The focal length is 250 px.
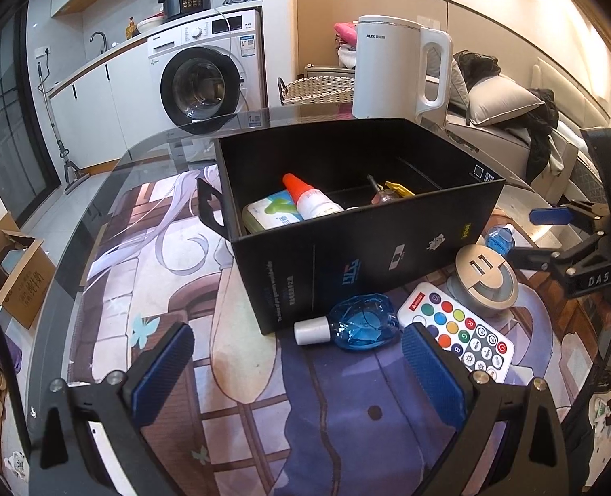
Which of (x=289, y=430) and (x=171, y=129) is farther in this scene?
(x=171, y=129)

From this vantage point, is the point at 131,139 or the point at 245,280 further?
the point at 131,139

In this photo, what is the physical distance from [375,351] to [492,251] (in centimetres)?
12.5

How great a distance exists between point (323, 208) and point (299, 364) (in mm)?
94

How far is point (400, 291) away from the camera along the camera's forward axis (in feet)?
0.510

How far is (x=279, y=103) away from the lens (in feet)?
3.642

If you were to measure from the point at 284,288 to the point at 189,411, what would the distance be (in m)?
0.087

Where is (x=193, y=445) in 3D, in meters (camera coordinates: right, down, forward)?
(-0.056, 0.101, 0.087)

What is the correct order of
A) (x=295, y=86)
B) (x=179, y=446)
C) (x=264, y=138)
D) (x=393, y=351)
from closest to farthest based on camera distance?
(x=179, y=446), (x=393, y=351), (x=264, y=138), (x=295, y=86)

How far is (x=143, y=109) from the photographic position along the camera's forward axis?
3.592 ft

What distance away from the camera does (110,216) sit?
22.7 cm

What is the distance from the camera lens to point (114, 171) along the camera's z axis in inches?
13.41

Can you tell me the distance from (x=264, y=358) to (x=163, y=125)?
61.61 inches

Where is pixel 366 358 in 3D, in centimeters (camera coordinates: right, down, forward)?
(3.4, 6.1, 12.5)

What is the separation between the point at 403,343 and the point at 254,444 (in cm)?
9.0

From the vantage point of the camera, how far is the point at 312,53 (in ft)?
4.128

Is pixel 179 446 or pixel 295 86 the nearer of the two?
pixel 179 446

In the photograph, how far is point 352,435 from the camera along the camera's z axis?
95 millimetres

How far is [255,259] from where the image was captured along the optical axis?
0.092 metres

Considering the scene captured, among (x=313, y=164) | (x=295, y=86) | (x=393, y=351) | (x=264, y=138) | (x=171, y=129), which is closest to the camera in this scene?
(x=393, y=351)

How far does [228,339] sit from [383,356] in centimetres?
8.9

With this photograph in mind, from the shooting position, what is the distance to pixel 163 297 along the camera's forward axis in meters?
0.153

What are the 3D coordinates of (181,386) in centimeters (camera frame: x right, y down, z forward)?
(-6.9, 7.7, 11.0)
